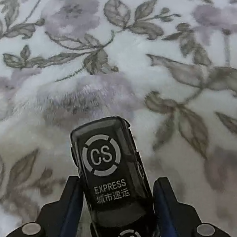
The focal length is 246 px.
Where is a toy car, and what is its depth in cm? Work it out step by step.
Pixel: (113, 188)
Endpoints: (84, 195), (147, 179)
Apparent size = √((147 − 84)² + (195 − 179)²) = 65 px
True size ≈ 2.9 cm
Depth = focal length × true size ÷ apparent size = 246 × 2.9 ÷ 65 = 11.0 cm
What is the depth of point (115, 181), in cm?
10.5
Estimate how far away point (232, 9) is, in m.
0.23
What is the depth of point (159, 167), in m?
0.17
